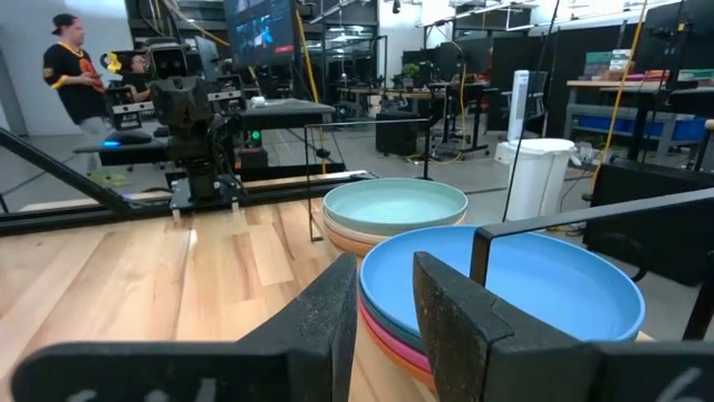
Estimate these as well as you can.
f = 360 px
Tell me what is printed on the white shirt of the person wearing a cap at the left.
The shirt isn't white; it is black with an orange design on the front.
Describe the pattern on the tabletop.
It has light and darker wood planks with visible grain running along them.
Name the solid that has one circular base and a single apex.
A cone
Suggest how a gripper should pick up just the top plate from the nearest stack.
Pinch its rim and lift gently.
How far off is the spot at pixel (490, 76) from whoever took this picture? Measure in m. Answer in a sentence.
From the lens, the spot at pixel (490, 76) is about 3.85 m away.
